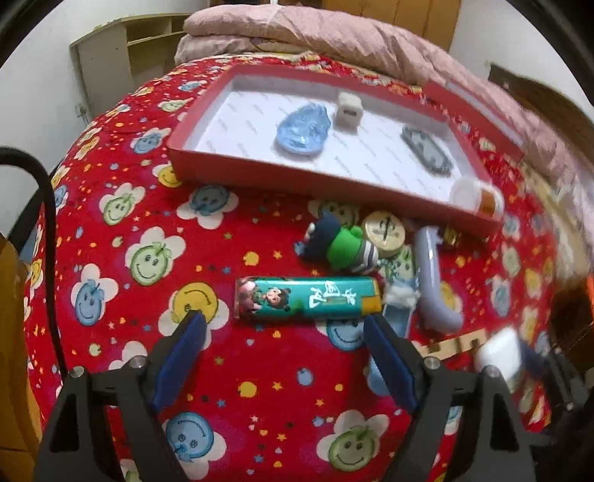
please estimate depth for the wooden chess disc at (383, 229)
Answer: approximately 144 mm
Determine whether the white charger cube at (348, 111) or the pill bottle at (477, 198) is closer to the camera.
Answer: the pill bottle
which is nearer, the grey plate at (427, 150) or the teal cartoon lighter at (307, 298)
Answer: the teal cartoon lighter
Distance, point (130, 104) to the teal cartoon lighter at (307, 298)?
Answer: approximately 322 mm
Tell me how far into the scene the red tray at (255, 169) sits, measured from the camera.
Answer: approximately 134 mm
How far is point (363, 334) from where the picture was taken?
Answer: approximately 122 mm
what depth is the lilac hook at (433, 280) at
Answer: approximately 125 mm
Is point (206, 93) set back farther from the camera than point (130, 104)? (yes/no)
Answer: no
